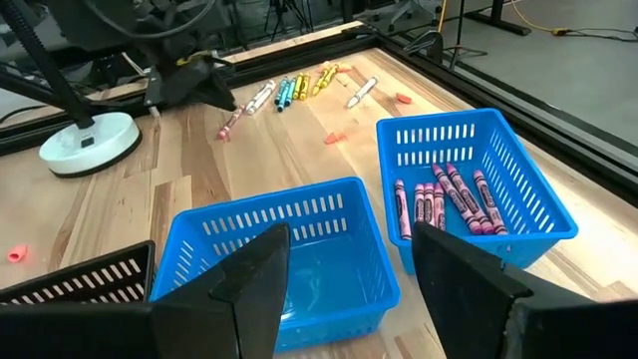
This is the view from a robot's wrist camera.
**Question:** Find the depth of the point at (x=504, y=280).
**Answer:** about 66 millimeters

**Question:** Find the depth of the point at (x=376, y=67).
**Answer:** about 546 millimeters

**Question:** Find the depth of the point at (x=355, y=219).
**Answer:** about 266 millimeters

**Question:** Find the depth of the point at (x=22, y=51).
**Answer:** about 807 millimeters

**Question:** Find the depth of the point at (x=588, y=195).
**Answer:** about 279 millimeters

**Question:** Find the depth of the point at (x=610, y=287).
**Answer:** about 220 millimeters

